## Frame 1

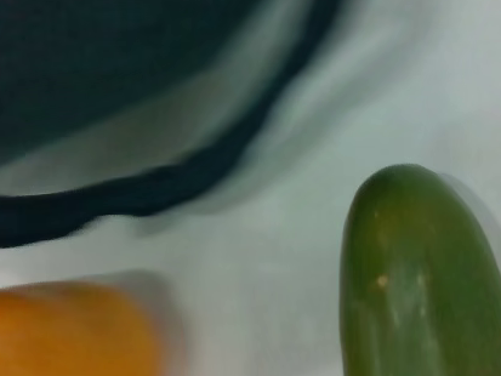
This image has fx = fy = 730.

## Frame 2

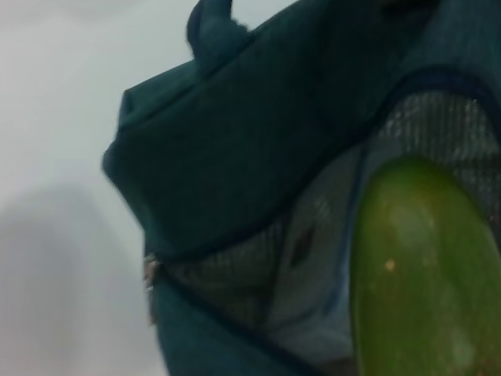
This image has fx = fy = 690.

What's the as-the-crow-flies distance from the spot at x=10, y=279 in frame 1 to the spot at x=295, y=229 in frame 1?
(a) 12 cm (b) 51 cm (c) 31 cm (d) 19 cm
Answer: a
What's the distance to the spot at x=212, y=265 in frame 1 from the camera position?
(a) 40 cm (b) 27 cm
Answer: b
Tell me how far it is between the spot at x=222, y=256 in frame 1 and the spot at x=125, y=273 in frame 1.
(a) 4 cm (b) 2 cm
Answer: a
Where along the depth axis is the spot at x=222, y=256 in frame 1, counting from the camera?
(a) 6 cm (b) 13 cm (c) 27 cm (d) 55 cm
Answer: c
